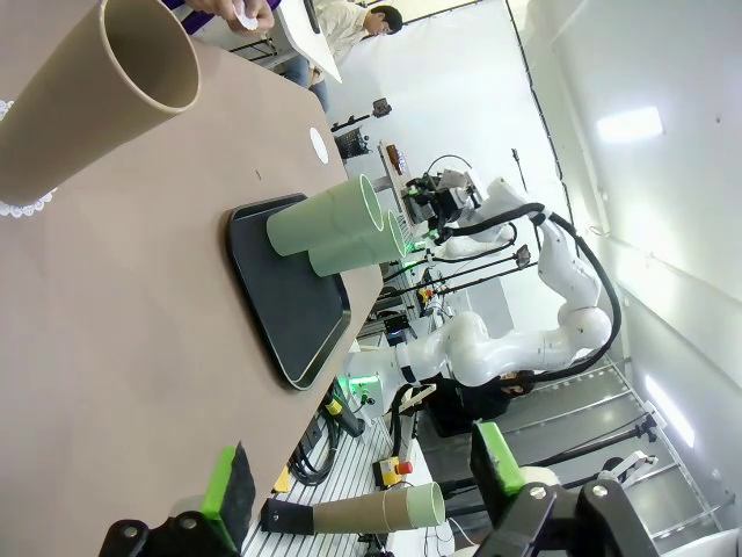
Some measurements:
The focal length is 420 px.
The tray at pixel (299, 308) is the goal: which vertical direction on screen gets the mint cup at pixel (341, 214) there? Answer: down
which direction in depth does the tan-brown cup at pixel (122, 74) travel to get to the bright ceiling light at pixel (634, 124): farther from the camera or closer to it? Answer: farther
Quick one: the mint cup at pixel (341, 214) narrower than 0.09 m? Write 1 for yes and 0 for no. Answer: 1
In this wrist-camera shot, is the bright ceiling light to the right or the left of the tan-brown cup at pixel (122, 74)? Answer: right
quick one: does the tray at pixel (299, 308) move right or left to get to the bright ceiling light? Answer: right
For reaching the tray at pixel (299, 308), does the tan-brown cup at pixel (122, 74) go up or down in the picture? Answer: down
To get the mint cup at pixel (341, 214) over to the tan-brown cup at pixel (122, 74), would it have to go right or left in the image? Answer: left
